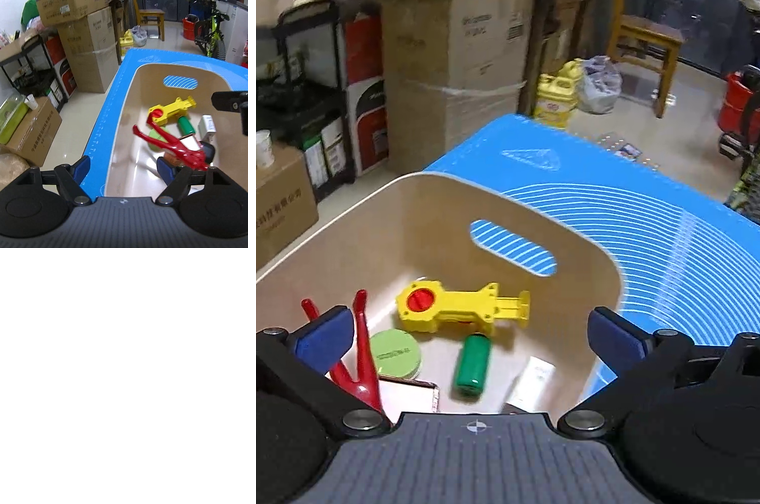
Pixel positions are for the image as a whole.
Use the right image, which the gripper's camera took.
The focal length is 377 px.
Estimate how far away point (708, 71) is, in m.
2.446
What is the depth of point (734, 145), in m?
0.866
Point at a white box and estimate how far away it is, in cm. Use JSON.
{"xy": [531, 382], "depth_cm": 26.5}
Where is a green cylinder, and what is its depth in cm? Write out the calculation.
Location: (472, 362)
Opposite edges: (456, 364), (488, 369)
Apparent size = √((488 − 456)² + (369 − 364)²) = 32 px
True size ≈ 2.5 cm
Depth = focal length × true size / apparent size = 377 × 2.5 / 32 = 29.5 cm
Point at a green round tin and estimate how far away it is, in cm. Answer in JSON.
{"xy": [395, 354], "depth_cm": 29.1}
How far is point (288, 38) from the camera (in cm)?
95.2
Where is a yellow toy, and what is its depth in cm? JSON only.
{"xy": [458, 307], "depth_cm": 31.1}
